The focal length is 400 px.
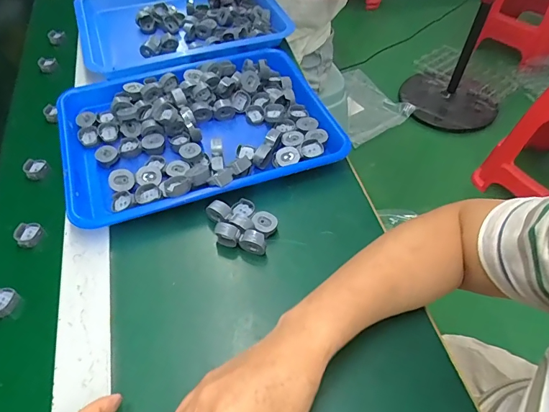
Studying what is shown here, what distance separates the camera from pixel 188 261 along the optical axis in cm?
41.7

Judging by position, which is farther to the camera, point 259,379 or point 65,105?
point 65,105

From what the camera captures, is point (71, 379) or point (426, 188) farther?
point (426, 188)

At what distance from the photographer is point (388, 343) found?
0.37 metres

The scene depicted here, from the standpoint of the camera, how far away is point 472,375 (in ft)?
1.53

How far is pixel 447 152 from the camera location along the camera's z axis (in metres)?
1.57

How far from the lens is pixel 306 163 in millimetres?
461

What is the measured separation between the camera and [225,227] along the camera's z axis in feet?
1.36

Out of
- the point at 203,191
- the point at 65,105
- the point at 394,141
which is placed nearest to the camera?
the point at 203,191

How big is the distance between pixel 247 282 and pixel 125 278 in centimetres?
12.5

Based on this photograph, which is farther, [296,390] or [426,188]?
[426,188]

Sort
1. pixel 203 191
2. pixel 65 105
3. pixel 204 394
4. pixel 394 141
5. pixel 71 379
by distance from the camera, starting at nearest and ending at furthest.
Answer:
pixel 204 394 → pixel 71 379 → pixel 203 191 → pixel 65 105 → pixel 394 141

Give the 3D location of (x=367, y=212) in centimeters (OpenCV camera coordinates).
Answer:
(10.5, 0.7, 46.1)

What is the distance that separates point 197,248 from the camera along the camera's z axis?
16.85 inches

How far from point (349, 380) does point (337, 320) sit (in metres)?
0.08

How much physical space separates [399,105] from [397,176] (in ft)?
0.98

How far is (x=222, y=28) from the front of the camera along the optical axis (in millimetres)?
675

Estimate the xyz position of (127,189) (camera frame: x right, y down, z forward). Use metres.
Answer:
(-0.167, -0.018, 0.447)

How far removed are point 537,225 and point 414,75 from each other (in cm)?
168.1

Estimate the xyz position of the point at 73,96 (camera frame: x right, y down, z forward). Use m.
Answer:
(-0.273, -0.148, 0.532)

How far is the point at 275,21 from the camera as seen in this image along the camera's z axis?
65.0cm

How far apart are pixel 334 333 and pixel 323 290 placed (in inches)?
1.58

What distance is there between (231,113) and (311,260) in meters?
0.23
